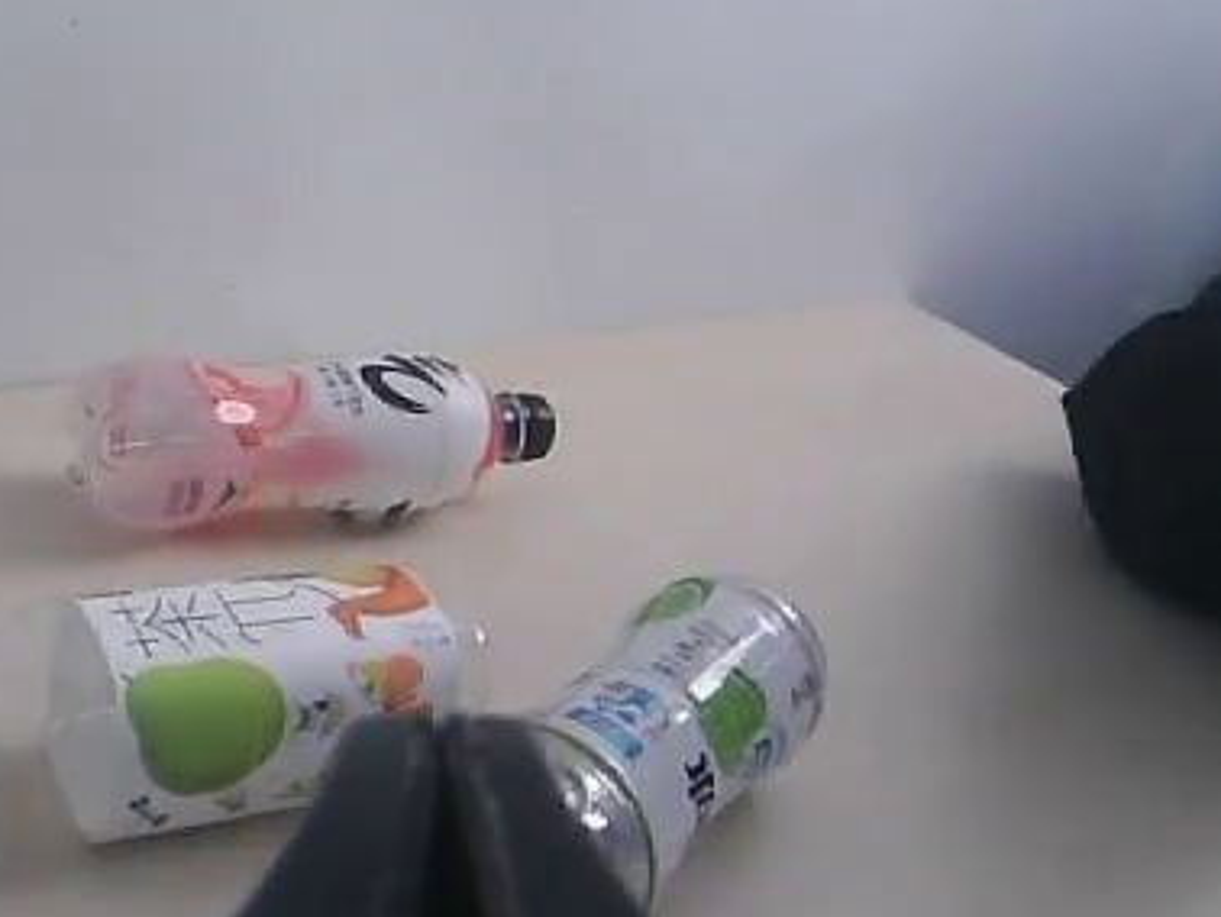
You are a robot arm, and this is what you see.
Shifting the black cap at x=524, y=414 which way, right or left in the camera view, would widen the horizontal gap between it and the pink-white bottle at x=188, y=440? right
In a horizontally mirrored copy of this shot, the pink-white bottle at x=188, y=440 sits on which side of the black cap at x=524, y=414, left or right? right
